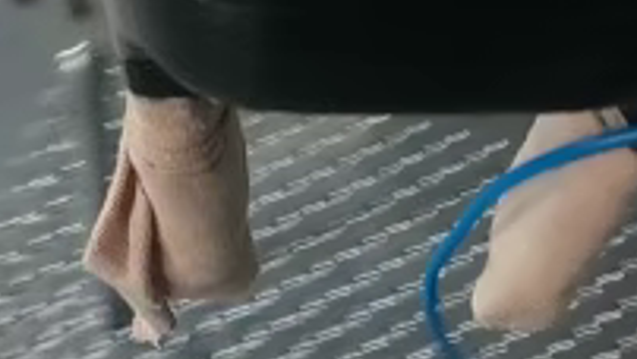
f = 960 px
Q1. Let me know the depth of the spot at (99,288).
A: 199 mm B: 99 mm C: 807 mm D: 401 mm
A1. D

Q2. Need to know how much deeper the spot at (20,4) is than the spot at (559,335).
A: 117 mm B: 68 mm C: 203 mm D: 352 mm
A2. B

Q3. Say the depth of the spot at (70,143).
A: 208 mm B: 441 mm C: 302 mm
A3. B

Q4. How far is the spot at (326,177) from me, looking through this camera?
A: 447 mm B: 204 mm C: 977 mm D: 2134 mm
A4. A

